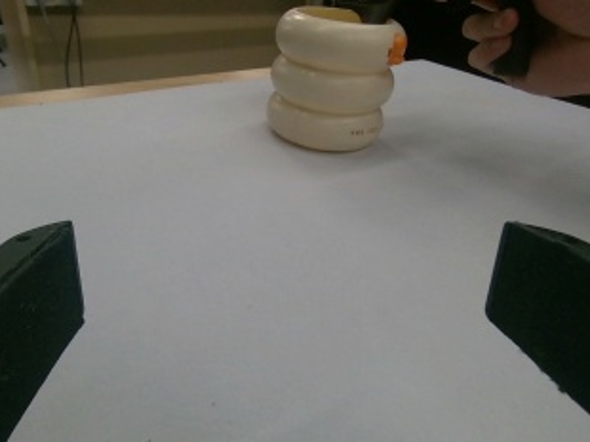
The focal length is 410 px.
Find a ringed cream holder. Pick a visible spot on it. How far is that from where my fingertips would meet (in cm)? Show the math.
Where the fingertips would meet: at (275, 256), depth ~ 11.4 cm
Ringed cream holder: at (330, 71), depth ~ 31.1 cm
Ahead = object depth - fingertip depth = 31.1 - 11.4 = 19.7 cm
Right of the fingertips ~ 5.9 cm
Down from the fingertips ~ -12.6 cm
Total distance = sqrt(ahead**2 + right**2 + down**2) = sqrt(19.7**2 + 5.9**2 + (-12.6)**2) = 24.1 cm
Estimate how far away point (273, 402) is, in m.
0.16
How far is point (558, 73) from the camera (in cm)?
30.3
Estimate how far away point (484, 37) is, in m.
0.32
